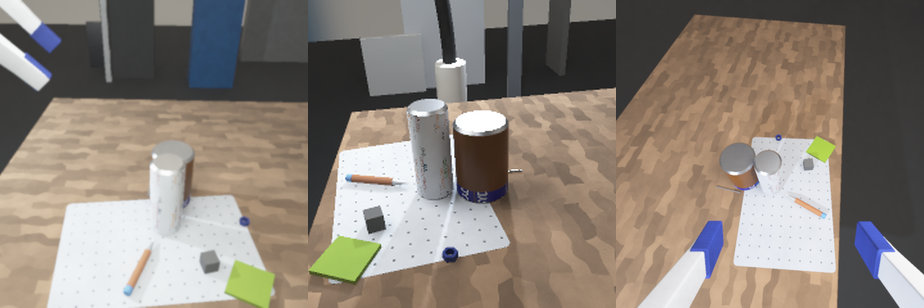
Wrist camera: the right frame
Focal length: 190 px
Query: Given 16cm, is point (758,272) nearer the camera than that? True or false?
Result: False.
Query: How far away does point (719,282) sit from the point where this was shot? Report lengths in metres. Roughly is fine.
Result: 0.37m.
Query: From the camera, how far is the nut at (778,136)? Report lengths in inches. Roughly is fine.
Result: 21in.
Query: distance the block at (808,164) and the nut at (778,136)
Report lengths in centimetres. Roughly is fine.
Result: 12cm.
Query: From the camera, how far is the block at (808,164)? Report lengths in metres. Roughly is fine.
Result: 0.46m.
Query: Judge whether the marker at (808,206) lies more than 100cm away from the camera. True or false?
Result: False.
